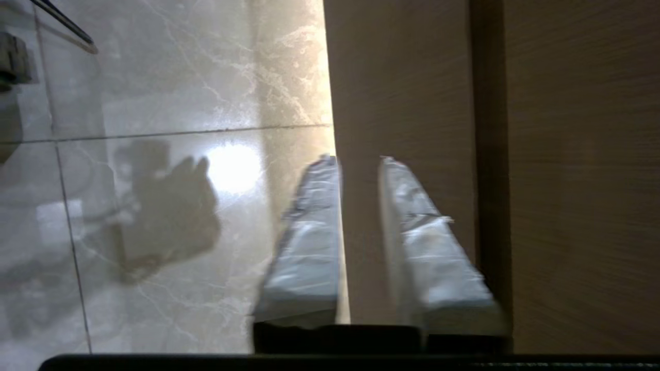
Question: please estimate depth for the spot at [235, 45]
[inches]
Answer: Roughly 24.9 inches.

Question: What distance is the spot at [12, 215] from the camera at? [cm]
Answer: Looks like 53.1 centimeters.

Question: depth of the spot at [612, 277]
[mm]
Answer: Estimated at 152 millimeters.

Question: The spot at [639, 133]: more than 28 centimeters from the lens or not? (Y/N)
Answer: N

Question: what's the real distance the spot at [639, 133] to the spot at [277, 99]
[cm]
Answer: Estimated: 60.1 centimeters.

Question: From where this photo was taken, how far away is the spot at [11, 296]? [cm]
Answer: It's roughly 54.3 centimeters from the lens.

